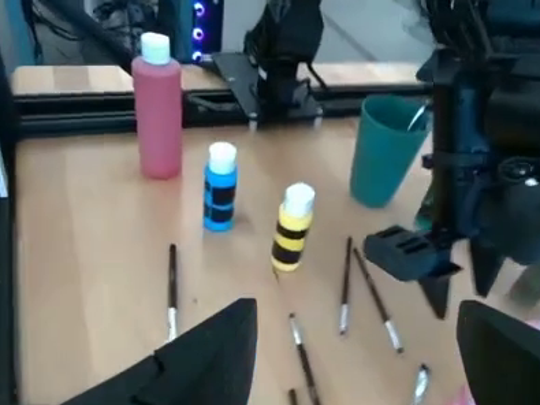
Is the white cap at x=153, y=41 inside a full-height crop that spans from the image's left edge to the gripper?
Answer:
yes
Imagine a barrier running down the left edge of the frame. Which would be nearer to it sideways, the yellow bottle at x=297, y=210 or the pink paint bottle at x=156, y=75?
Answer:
the pink paint bottle
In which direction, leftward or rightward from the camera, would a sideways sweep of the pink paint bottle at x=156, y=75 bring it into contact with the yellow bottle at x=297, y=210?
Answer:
rightward
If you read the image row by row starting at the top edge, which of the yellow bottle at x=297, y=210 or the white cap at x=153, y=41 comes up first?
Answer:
the white cap
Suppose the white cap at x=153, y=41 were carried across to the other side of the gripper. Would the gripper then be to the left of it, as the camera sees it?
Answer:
yes
